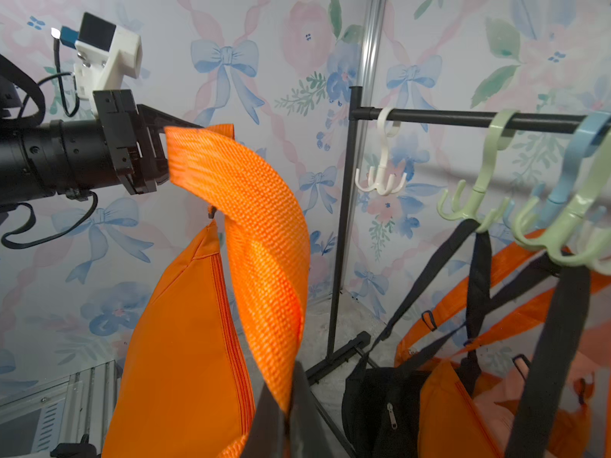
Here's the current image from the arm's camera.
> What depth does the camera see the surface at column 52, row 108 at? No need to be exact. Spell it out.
four hundred six millimetres
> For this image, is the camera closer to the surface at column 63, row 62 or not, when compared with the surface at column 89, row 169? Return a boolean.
false
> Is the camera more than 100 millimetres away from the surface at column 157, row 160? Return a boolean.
true
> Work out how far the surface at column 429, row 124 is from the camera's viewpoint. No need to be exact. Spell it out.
six hundred thirty-eight millimetres
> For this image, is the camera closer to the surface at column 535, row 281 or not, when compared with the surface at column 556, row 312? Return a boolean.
false
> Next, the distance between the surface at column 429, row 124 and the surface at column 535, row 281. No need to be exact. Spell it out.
four hundred fifty-one millimetres
